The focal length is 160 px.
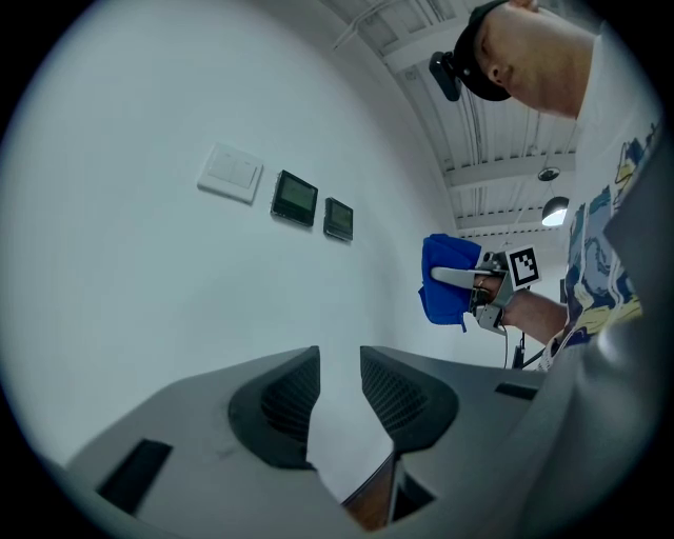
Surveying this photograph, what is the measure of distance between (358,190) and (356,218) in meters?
0.094

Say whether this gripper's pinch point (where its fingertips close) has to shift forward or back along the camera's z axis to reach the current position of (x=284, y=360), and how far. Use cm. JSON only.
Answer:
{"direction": "back", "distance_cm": 2.8}

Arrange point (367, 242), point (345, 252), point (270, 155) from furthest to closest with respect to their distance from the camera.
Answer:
1. point (367, 242)
2. point (345, 252)
3. point (270, 155)

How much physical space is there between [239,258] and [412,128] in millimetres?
1534

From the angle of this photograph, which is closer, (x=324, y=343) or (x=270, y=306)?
(x=270, y=306)

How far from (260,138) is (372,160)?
39.8cm

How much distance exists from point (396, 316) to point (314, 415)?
0.410 metres

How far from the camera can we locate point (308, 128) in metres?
0.314

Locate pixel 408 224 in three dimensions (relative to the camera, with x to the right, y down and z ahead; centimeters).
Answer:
(31.3, -19.7, 66.9)

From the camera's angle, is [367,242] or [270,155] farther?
[367,242]

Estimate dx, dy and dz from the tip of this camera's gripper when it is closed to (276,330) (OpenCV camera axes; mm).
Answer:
(-117, 55, 149)

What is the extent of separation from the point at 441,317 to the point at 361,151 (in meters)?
0.536

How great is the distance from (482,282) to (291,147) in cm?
44.6

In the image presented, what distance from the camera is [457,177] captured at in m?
1.628

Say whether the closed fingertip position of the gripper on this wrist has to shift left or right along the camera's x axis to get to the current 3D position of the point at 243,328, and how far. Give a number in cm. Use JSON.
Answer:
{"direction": "left", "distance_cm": 15.8}

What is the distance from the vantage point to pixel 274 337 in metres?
0.255

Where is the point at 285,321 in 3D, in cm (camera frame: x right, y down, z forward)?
(-9.5, 9.7, 27.2)

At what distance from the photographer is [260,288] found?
9.67 inches

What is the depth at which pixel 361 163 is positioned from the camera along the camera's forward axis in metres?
0.454

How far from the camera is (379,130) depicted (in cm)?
57.2

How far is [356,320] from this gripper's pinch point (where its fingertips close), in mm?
305

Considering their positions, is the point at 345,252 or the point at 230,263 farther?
the point at 345,252

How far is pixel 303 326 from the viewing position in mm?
297

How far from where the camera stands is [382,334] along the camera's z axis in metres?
0.484

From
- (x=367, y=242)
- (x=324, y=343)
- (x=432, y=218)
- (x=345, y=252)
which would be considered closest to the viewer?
(x=324, y=343)

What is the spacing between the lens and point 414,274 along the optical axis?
0.685 m

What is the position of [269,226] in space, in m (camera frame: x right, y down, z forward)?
(-0.121, -0.072, 0.259)
